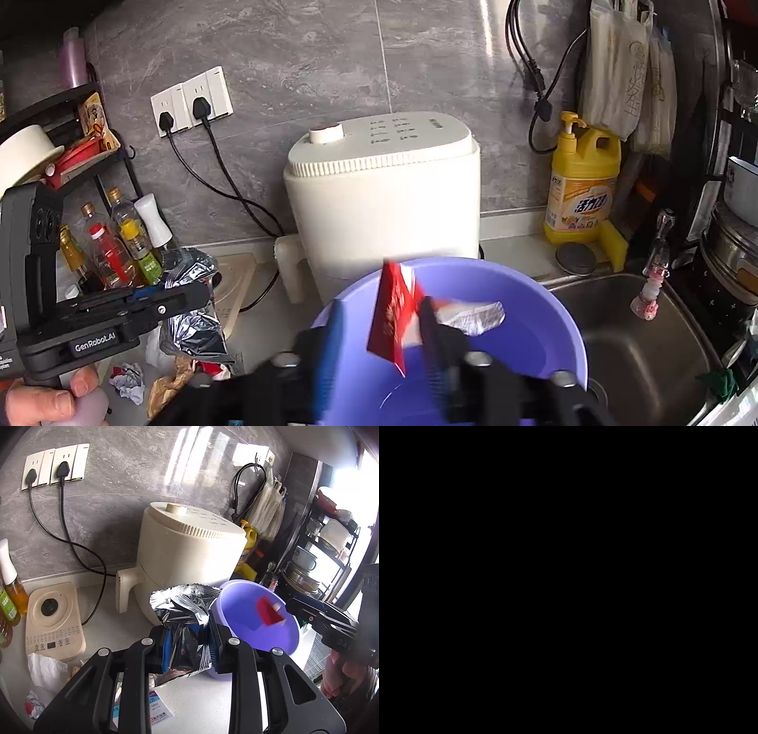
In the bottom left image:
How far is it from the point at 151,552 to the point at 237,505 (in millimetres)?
410

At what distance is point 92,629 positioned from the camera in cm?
26.7

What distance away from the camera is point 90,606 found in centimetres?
31.1

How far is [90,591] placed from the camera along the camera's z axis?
346 millimetres

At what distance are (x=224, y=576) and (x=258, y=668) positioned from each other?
0.747 feet

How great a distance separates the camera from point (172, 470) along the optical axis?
0.302 meters

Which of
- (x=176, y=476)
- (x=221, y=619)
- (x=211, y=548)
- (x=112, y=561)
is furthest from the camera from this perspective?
(x=112, y=561)

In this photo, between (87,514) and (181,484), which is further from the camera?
(181,484)

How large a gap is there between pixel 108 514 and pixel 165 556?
21.1 centimetres

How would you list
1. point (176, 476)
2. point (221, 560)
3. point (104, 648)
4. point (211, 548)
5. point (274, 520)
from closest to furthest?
point (104, 648)
point (211, 548)
point (221, 560)
point (176, 476)
point (274, 520)

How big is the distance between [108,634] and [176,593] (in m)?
0.263

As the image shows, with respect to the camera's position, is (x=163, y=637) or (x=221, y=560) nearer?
(x=163, y=637)

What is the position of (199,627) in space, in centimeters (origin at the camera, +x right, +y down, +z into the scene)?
(0.7, 3.6, 10.0)

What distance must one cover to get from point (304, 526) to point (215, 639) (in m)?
0.724

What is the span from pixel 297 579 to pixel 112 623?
2.373 feet

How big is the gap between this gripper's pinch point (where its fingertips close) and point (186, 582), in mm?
114

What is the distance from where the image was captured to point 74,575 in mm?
314

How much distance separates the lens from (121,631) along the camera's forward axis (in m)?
0.292

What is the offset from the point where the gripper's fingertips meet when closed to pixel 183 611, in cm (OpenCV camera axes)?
(-0.4, -1.0, -2.6)

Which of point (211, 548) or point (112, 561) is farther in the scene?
point (112, 561)

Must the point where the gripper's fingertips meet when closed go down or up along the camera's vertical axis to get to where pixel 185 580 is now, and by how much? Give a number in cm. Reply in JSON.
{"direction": "up", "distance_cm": 3.1}

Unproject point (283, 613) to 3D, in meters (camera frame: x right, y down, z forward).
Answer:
(0.208, 0.078, 0.265)

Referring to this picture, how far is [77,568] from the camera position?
1.052 feet

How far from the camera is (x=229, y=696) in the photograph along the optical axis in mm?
227

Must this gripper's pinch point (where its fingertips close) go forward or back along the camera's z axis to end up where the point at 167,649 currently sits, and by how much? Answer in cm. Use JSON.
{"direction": "back", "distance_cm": 5.0}

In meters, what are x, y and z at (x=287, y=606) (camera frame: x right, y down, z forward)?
(0.119, 0.034, 0.144)

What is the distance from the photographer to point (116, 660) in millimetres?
65
